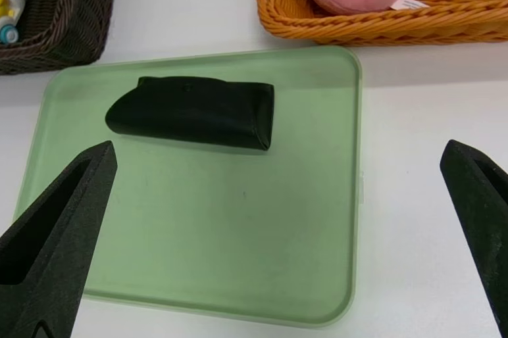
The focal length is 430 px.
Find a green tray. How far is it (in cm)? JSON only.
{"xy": [229, 231], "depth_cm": 41.5}
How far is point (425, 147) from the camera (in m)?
0.383
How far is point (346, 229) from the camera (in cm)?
38.2
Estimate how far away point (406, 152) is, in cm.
38.7
